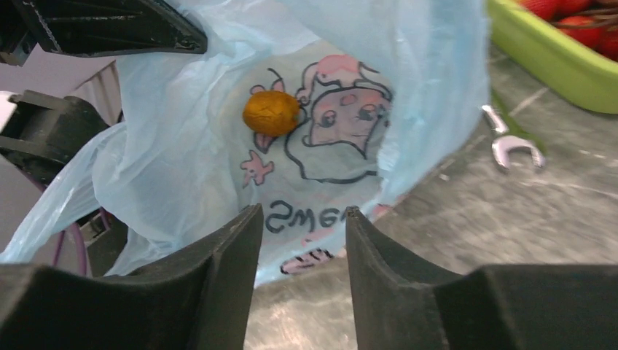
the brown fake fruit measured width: 7 centimeters
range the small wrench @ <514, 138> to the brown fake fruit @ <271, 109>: 26 centimeters
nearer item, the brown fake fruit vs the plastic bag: the plastic bag
